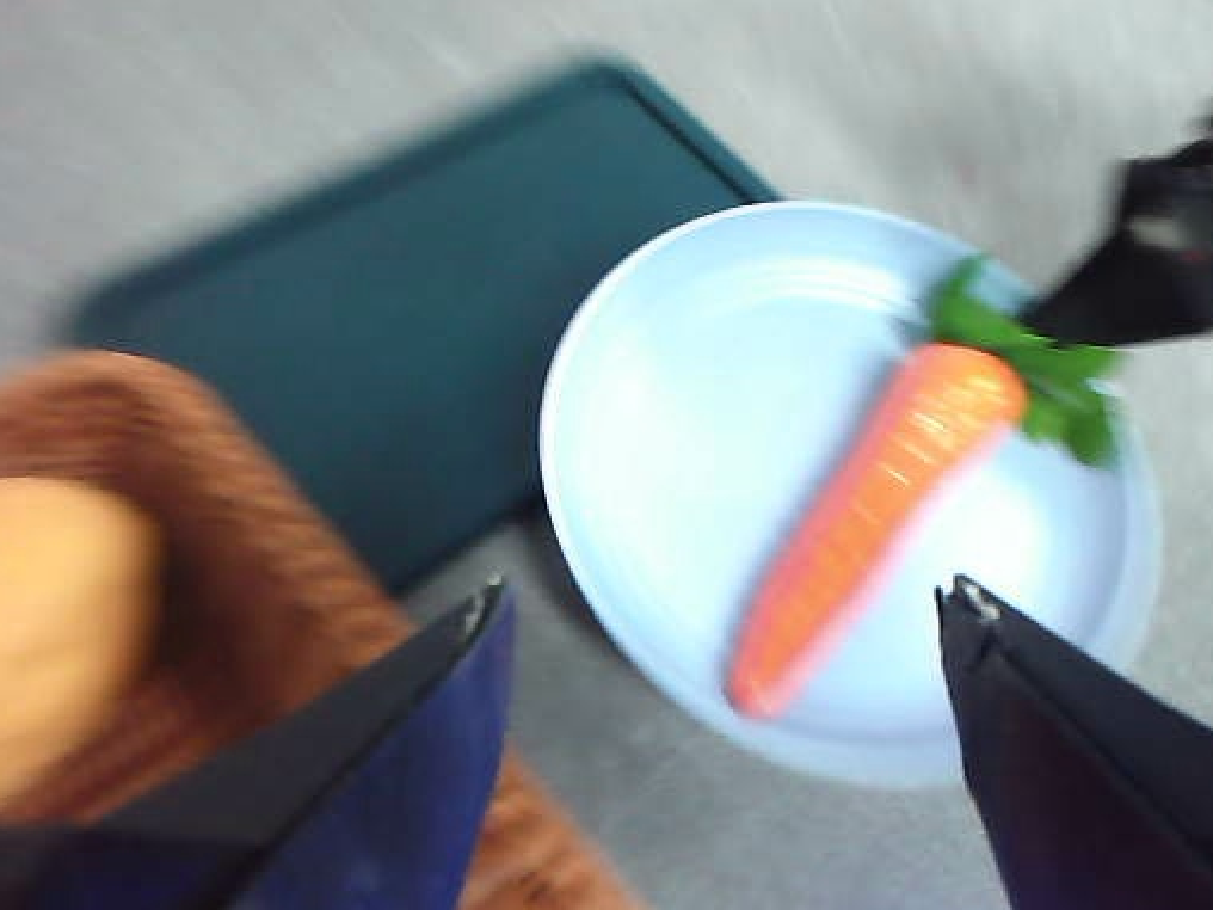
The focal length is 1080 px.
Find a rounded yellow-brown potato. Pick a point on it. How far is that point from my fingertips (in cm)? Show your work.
Where the fingertips would meet: pixel (731, 614), depth: about 13.3 cm
Rounded yellow-brown potato: pixel (58, 591), depth: about 27.8 cm
Forward = object depth - fingertip depth = 27.8 - 13.3 = 14.5 cm
Right of the fingertips: about -17.2 cm
Down from the fingertips: about 2.3 cm
Straight-line distance = sqrt(forward^2 + right^2 + down^2) = sqrt(14.5^2 + (-17.2)^2 + 2.3^2) = 22.6 cm
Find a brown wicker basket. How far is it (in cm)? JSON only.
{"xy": [275, 610], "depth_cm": 30.7}
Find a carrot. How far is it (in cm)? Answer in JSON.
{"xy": [961, 392], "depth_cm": 38.2}
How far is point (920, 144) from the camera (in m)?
0.54
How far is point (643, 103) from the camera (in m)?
0.52
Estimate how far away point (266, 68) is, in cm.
49.2
